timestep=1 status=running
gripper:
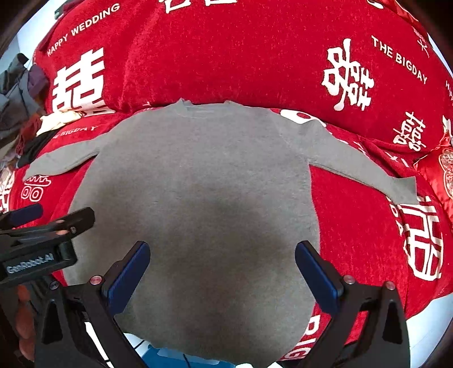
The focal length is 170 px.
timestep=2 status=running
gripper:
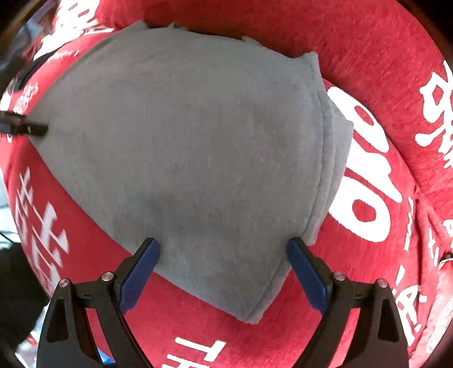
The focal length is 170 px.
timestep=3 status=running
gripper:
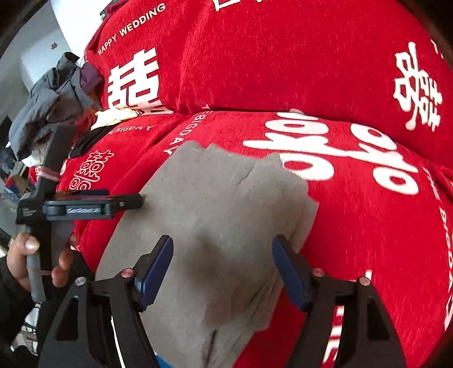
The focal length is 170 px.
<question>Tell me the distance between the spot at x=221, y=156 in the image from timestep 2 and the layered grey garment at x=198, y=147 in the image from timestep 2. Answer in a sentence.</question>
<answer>distance from the spot at x=221, y=156 in the image from timestep 2 to the layered grey garment at x=198, y=147 in the image from timestep 2 is roughly 2.1 centimetres</answer>
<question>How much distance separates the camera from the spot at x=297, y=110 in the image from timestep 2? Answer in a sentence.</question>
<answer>The depth at the spot at x=297, y=110 in the image from timestep 2 is 14.4 centimetres.</answer>
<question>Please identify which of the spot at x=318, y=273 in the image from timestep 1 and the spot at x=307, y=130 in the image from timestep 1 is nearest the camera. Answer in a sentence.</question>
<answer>Depth-wise, of the spot at x=318, y=273 in the image from timestep 1 and the spot at x=307, y=130 in the image from timestep 1, the nearer is the spot at x=318, y=273 in the image from timestep 1.</answer>
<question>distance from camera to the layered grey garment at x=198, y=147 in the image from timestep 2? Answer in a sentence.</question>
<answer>The picture puts the layered grey garment at x=198, y=147 in the image from timestep 2 at a depth of 14.1 centimetres.</answer>
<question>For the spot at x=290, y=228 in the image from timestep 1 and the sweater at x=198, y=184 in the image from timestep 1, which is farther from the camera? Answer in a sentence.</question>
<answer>Of the spot at x=290, y=228 in the image from timestep 1 and the sweater at x=198, y=184 in the image from timestep 1, the more distant from the viewpoint is the sweater at x=198, y=184 in the image from timestep 1.</answer>
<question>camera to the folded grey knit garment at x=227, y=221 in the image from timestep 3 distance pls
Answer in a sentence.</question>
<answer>Along the camera's viewing axis, the folded grey knit garment at x=227, y=221 in the image from timestep 3 is 16.5 centimetres out.</answer>
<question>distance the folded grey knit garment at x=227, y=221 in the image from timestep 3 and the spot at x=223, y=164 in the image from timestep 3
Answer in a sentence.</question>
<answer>The spot at x=223, y=164 in the image from timestep 3 lies at a distance from the folded grey knit garment at x=227, y=221 in the image from timestep 3 of about 9.0 centimetres.</answer>
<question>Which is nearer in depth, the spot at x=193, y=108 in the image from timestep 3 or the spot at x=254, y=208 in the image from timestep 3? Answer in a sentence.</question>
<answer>In the depth comparison of the spot at x=193, y=108 in the image from timestep 3 and the spot at x=254, y=208 in the image from timestep 3, the closer one is the spot at x=254, y=208 in the image from timestep 3.</answer>
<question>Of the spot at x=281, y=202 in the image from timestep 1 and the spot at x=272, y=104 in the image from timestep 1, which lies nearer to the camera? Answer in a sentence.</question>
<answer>Comparing the spot at x=281, y=202 in the image from timestep 1 with the spot at x=272, y=104 in the image from timestep 1, the nearer to the camera is the spot at x=281, y=202 in the image from timestep 1.</answer>
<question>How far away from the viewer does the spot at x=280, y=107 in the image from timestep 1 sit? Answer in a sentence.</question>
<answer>The spot at x=280, y=107 in the image from timestep 1 sits 39.3 centimetres from the camera.</answer>
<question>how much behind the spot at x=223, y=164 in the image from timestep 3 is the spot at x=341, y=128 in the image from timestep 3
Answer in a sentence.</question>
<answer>Depth-wise, the spot at x=341, y=128 in the image from timestep 3 exceeds the spot at x=223, y=164 in the image from timestep 3 by 6.0 centimetres.</answer>
